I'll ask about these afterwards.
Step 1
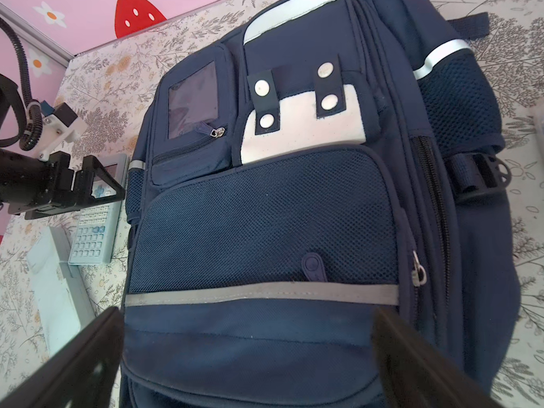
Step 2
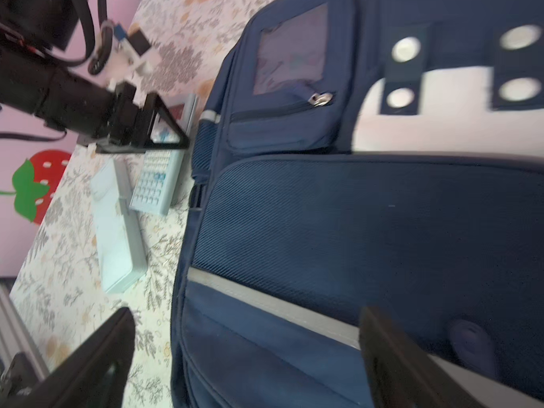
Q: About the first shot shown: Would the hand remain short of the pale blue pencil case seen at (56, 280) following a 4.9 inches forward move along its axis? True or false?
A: true
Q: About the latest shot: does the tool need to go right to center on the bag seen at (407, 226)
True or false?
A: true
